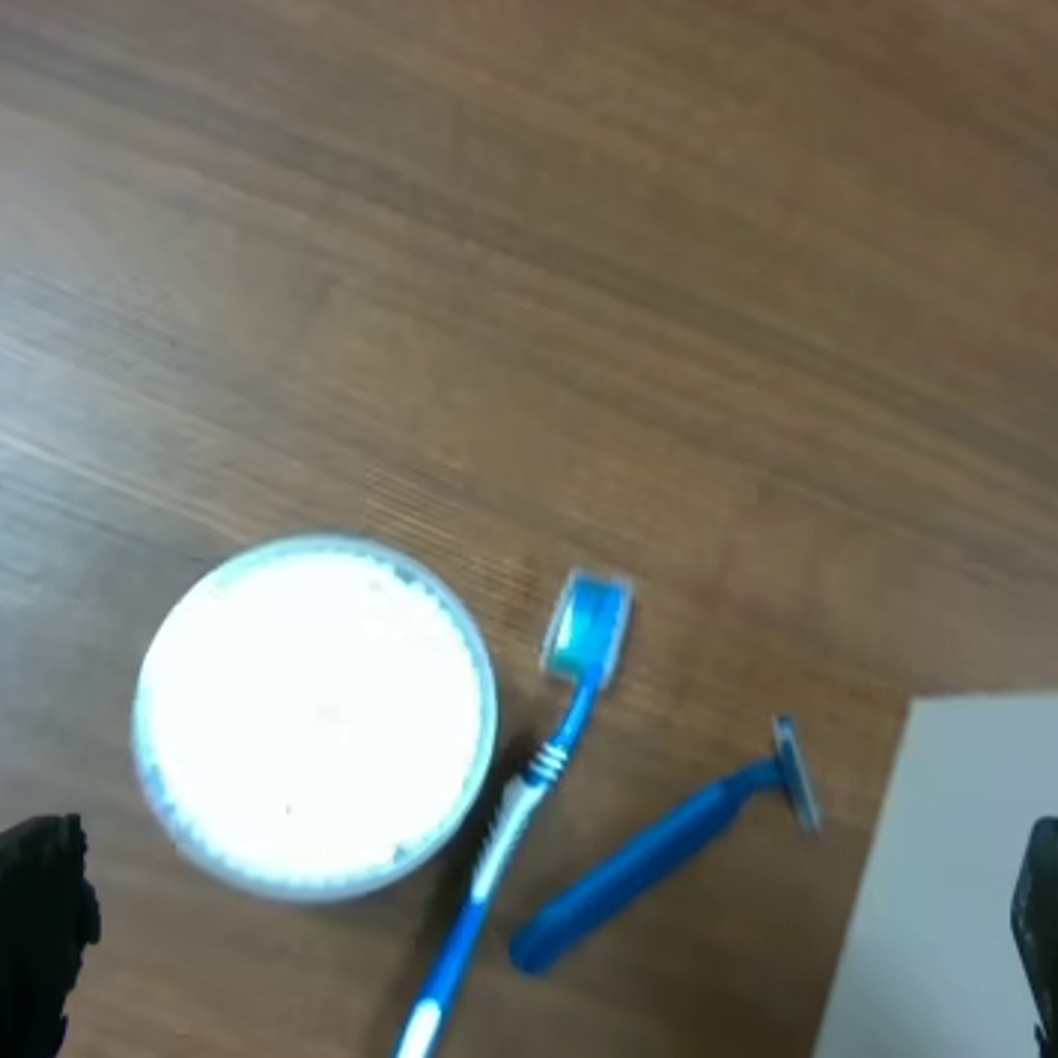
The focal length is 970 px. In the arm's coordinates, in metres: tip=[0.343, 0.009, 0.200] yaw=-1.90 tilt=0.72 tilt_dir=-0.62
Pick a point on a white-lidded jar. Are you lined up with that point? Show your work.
White-lidded jar: pixel (314, 716)
Going straight down, the gripper lands at: (409, 797)
Offset right in the picture ≈ -0.023 m
Offset up in the picture ≈ 0.018 m
Picture right, in the arm's axes = (cos(yaw), sin(yaw)) = (cos(-1.90), sin(-1.90)) = (-0.323, -0.946)
Picture up, in the arm's axes = (-sin(yaw), cos(yaw)) = (0.946, -0.323)
Move = offset right × picture right + offset up × picture up = -0.023 × (-0.323, -0.946) + 0.018 × (0.946, -0.323) = (0.024, 0.016) m
New position = tip + move = (0.343, 0.009) + (0.024, 0.016) = (0.367, 0.025) m
Distance to move = √(0.024² + 0.016²) = 0.029 m
Lined up (within 0.02 m)? 0.029 ≥ 0.02, so no
